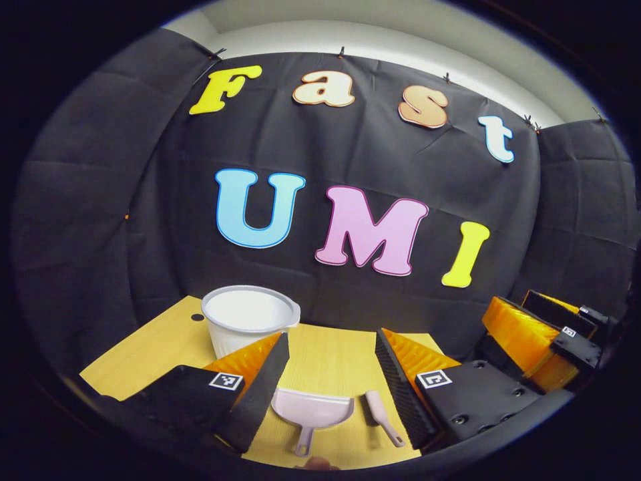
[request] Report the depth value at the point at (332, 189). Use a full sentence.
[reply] Relative to the camera, the point at (332, 189) sits at a depth of 0.570 meters.
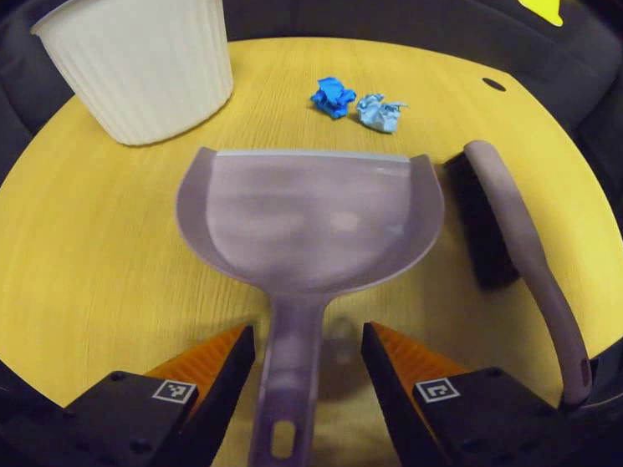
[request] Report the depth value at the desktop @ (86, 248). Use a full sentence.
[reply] Relative to the camera, the desktop @ (86, 248) sits at a depth of 0.195 meters.
